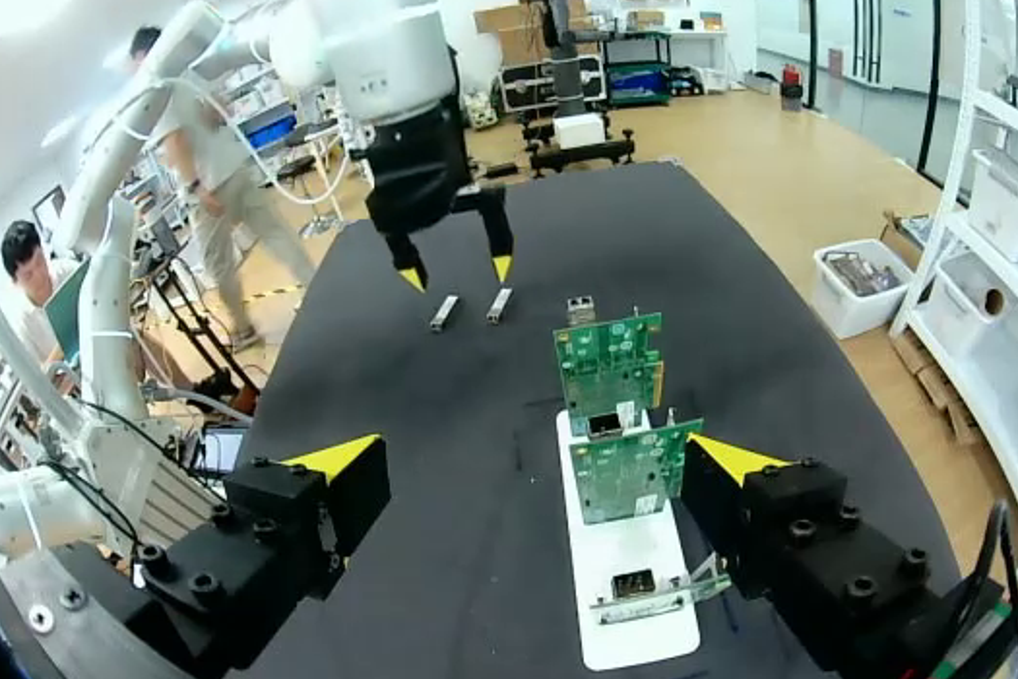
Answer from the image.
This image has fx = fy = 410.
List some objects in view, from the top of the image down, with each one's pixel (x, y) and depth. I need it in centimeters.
- cardboard box: [636, 18], 296.4 cm
- white storage bin: [846, 315], 115.7 cm
- green circuit board: [605, 365], 25.5 cm
- green circuit board: [635, 474], 20.3 cm

